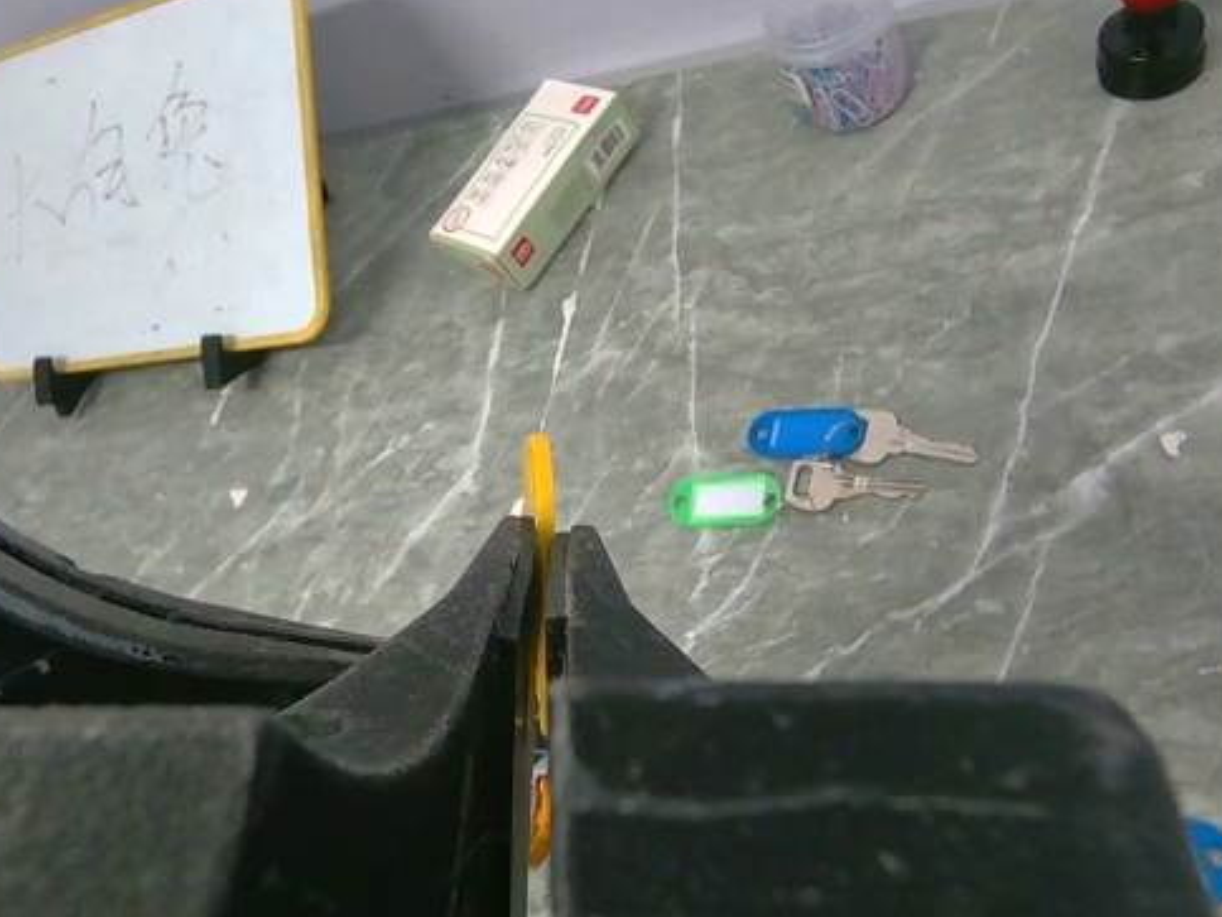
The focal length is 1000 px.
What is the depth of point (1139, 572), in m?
0.327
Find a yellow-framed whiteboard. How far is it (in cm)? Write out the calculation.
Location: (142, 140)
Edge pixels: (127, 5), (158, 360)
Span in pixels = √((158 − 127)² + (360 − 5)²) = 356 px
True span ≈ 21.3 cm
Depth = focal length × true span / span in pixels = 1000 × 21.3 / 356 = 59.8 cm
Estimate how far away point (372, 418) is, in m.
0.524
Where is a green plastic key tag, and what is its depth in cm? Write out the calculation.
Location: (708, 501)
Edge pixels: (670, 500), (781, 500)
Span in pixels = 781 − 670 = 111 px
True span ≈ 4.7 cm
Depth = focal length × true span / span in pixels = 1000 × 4.7 / 111 = 42.3 cm
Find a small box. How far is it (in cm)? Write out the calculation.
Location: (523, 203)
Edge pixels: (475, 267), (603, 92)
Span in pixels = √((603 − 475)² + (267 − 92)²) = 217 px
True span ≈ 11.5 cm
Depth = focal length × true span / span in pixels = 1000 × 11.5 / 217 = 53.0 cm
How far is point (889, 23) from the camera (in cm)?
45.4
